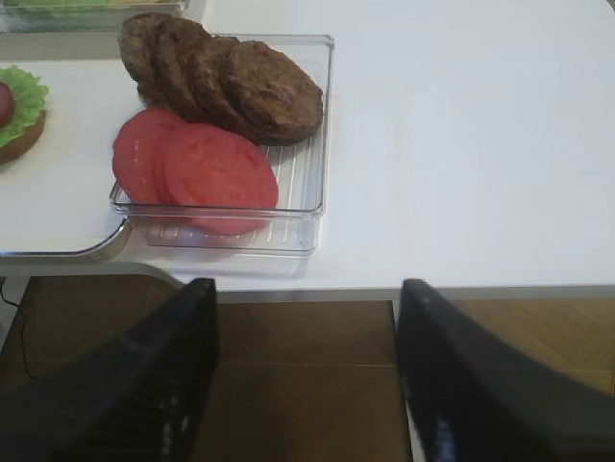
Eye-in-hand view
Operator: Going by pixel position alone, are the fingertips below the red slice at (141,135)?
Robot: yes
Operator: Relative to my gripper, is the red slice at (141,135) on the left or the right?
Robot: left
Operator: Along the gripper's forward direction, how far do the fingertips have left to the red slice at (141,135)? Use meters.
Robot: 0.203
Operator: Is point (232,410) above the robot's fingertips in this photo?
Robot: no
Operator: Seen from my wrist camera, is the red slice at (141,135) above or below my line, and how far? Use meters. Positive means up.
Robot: 0.004
